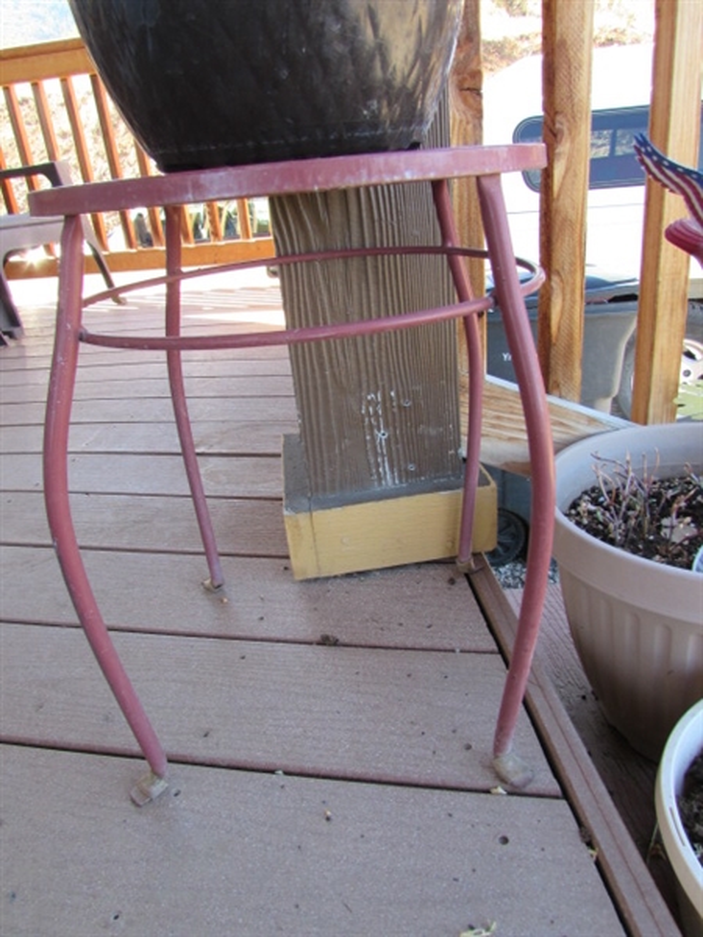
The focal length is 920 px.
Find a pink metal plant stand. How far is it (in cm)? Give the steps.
Position in the image: (175, 345)
Edge pixels: (44, 439), (541, 280)
Size in the image = sqrt((541 - 44)^2 + (439 - 280)^2) = 522 px
Actual size ≈ 32.0 cm
Depth = focal length * actual size / size in the image = 920 * 32.0 / 522 = 56.4 cm
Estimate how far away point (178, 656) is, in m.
0.792
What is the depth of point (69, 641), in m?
0.828
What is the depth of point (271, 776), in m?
0.682
